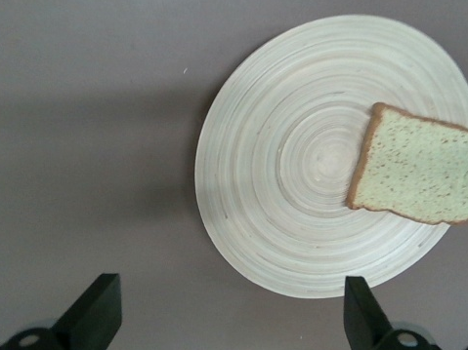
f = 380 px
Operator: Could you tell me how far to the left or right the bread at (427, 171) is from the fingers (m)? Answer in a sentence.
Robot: Lining my fingers up with the bread at (427, 171) takes a sideways move of 0.184 meters right.
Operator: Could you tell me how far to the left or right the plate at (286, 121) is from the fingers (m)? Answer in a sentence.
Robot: Lining my fingers up with the plate at (286, 121) takes a sideways move of 0.038 meters right.
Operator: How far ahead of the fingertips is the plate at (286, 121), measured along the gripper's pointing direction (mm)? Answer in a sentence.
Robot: The fingertips would come level with the plate at (286, 121) after a forward move of 218 millimeters.
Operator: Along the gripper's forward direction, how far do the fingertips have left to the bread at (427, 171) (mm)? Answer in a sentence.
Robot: Projected onto the approach axis, the distance from the fingertips to the bread at (427, 171) comes to 226 millimeters.
